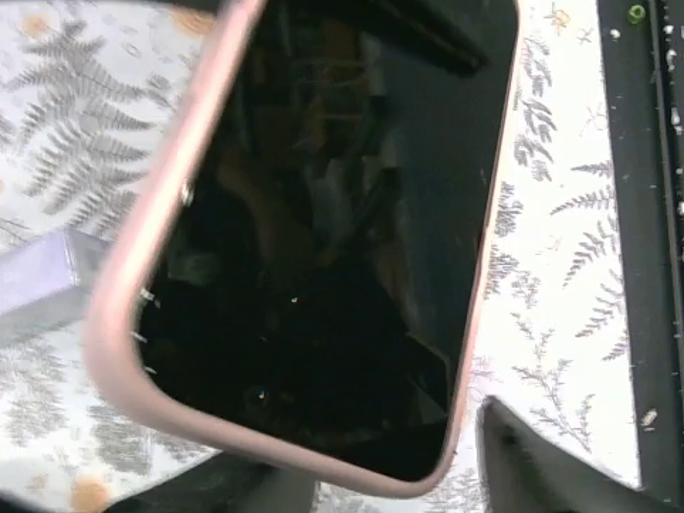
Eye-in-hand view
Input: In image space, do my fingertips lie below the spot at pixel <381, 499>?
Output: No.
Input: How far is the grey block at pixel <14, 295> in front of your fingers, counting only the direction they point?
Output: The grey block at pixel <14, 295> is 13.9 centimeters ahead.
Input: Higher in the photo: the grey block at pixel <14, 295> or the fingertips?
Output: In the photo, the grey block at pixel <14, 295> appears higher than the fingertips.
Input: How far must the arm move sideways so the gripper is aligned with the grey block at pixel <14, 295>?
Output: For the grey block at pixel <14, 295>: 22.5 centimeters to the left.
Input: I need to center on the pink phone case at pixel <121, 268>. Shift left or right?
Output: The answer is left.
